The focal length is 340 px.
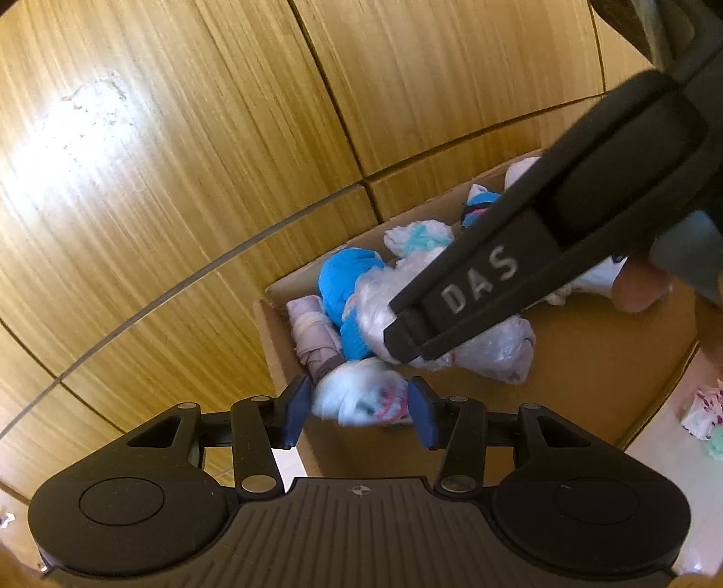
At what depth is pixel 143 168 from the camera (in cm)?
17.3

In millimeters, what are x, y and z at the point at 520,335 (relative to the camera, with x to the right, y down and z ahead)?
(83, 17, 161)

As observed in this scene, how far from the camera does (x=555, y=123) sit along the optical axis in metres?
0.267

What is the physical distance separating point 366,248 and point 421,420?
177mm

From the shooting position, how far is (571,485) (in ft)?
0.171

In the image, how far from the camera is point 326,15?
15.9cm

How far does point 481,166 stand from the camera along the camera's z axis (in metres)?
0.268

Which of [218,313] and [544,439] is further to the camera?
[218,313]

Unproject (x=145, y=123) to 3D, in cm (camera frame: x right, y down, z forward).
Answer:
(-13.6, -11.3, 15.8)

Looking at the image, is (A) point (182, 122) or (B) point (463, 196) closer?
(A) point (182, 122)

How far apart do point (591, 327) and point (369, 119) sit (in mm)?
205

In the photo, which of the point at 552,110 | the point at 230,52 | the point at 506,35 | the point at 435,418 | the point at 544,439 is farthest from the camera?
the point at 552,110

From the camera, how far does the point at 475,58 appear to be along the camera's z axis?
206 millimetres

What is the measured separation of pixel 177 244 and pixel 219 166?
62 millimetres

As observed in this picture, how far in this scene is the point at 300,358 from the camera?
22.1 cm

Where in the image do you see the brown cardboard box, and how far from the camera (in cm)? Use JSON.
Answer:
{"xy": [588, 362], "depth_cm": 16.4}

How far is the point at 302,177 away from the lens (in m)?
0.221

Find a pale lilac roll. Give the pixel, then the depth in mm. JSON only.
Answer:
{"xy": [314, 335], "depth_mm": 223}

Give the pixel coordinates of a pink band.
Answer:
(389, 405)

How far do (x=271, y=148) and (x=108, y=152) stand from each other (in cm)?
11.4
